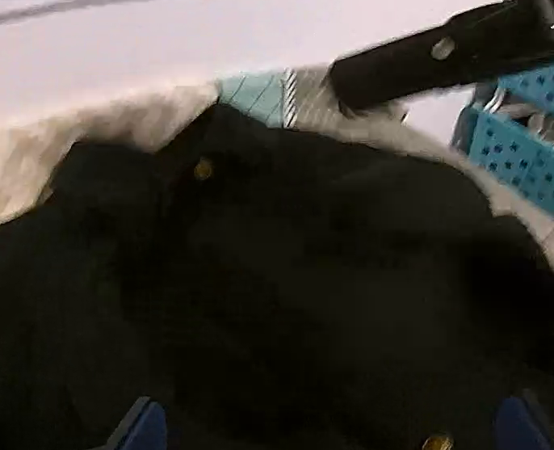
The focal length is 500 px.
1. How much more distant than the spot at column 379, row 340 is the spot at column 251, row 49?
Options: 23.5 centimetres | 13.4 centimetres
23.5 centimetres
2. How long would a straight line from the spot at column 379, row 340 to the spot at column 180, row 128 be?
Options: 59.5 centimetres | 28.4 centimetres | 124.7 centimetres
28.4 centimetres
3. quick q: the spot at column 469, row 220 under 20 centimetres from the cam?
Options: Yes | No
No
